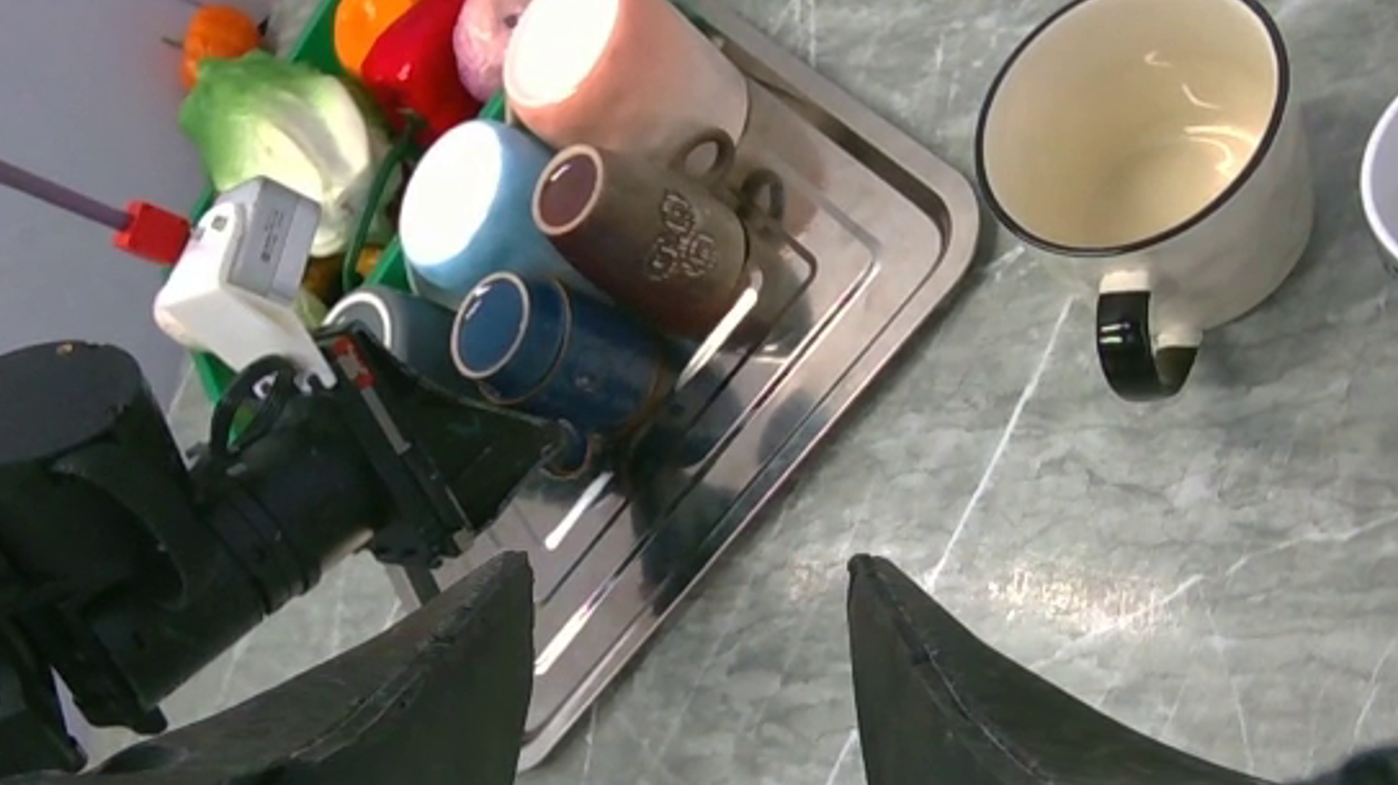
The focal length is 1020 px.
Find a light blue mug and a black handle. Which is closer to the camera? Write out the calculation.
Light blue mug: at (467, 227), depth ≈ 46.2 cm
Black handle: at (1144, 374), depth ≈ 29.2 cm
Comparison: 29.2 < 46.2
Closer to the camera: black handle
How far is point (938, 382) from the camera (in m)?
0.406
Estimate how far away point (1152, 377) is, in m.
0.292
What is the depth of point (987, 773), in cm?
7.1
